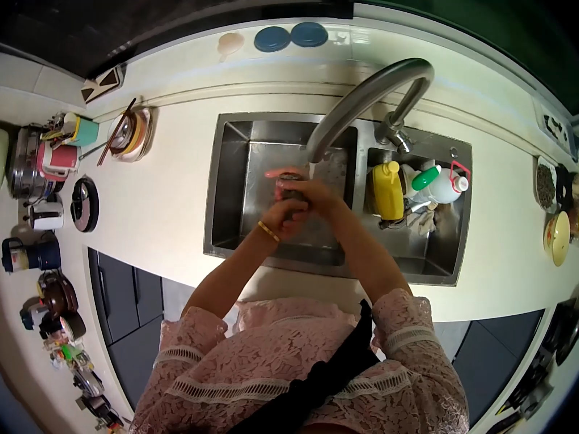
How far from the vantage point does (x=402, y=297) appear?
271 mm

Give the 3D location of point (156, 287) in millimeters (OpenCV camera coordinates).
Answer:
(-1017, 549, 1439)

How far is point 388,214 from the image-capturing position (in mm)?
532

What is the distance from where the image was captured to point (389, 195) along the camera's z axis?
1.704 feet

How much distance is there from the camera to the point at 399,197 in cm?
51.5

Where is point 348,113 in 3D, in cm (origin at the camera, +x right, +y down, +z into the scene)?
(5.5, -9.4, 18.4)

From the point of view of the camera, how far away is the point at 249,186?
0.81 meters

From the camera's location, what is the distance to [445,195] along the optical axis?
0.49 m

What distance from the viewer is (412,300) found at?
27.5cm

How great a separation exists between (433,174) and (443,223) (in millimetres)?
314

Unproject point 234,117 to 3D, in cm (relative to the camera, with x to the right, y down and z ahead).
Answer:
(-15.6, -28.8, 58.3)

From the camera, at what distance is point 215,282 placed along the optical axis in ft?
1.20

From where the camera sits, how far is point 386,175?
20.53 inches
